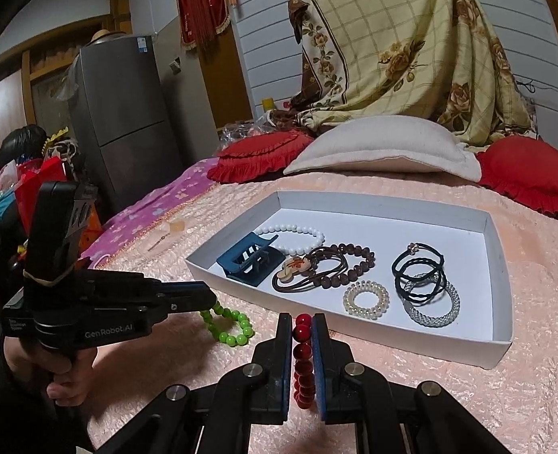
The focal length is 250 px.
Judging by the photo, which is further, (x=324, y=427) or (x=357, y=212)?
(x=357, y=212)

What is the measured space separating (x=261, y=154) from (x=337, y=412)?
0.62 meters

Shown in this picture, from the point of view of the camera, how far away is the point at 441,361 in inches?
5.27

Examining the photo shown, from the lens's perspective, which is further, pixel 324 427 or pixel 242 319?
pixel 242 319

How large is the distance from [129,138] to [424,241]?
1588 mm

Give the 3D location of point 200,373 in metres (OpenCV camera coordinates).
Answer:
(-0.070, 0.123, 0.178)

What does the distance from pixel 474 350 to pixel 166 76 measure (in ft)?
7.41

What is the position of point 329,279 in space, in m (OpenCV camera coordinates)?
(0.051, 0.052, 0.240)

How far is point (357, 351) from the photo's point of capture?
0.545 feet

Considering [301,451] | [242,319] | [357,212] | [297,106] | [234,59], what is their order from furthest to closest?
[234,59], [297,106], [357,212], [242,319], [301,451]

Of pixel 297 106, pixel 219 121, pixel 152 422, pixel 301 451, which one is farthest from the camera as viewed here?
pixel 219 121

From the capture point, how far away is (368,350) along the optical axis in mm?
165

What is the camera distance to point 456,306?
16.6cm

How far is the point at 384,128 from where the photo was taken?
47.5 centimetres

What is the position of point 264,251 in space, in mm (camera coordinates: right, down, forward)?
(-17, 28, 284)

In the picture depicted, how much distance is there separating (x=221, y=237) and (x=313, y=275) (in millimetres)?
153

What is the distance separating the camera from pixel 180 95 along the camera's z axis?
5.374 feet

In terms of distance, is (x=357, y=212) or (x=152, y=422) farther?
(x=357, y=212)

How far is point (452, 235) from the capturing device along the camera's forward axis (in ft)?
0.86

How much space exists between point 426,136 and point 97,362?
0.64 meters

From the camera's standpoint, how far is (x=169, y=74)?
62.03 inches

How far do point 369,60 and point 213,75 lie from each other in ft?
3.33

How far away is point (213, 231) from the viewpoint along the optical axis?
408 mm
